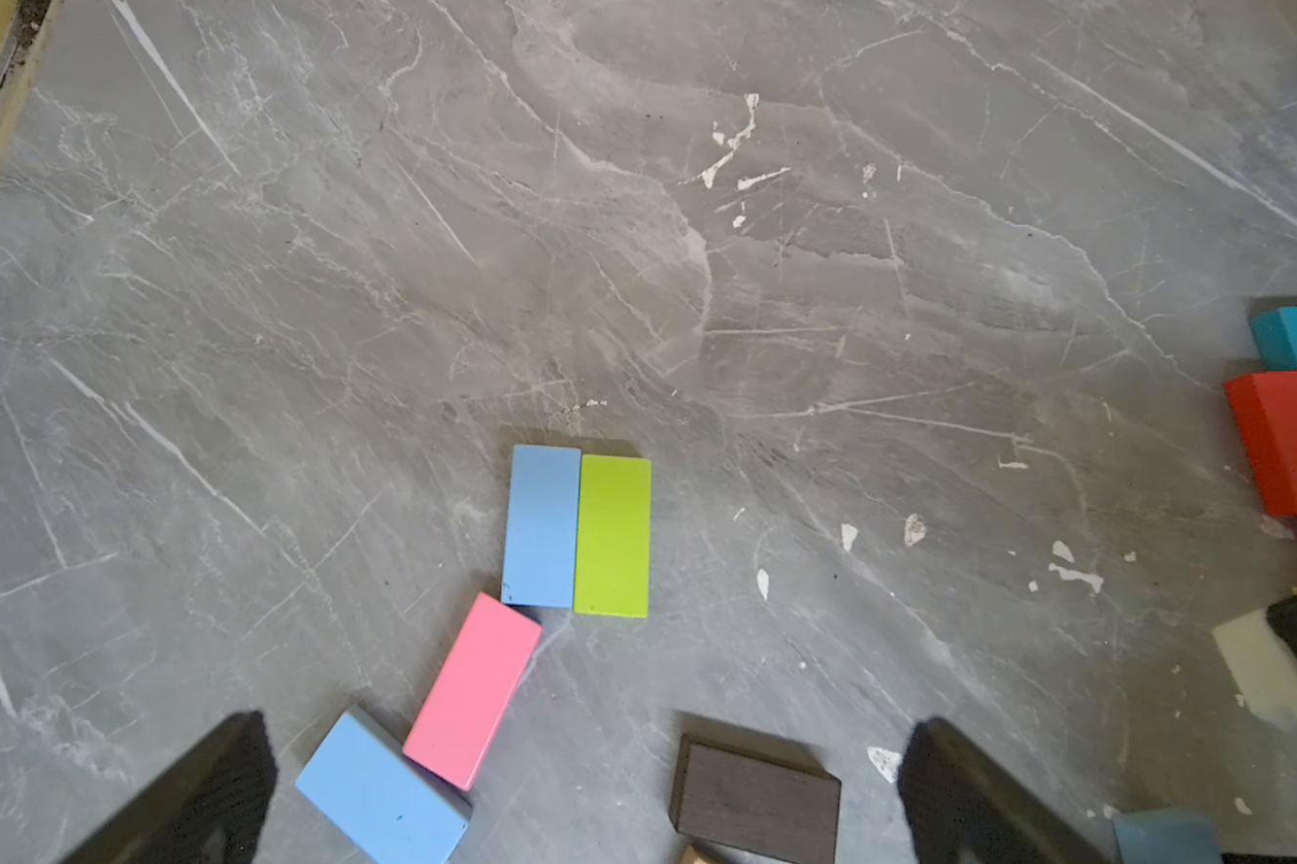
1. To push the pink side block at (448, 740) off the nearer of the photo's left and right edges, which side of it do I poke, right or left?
Right
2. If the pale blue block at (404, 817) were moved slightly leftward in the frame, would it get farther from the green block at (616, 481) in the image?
Yes
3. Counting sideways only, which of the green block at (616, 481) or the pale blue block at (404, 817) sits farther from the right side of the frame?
The pale blue block
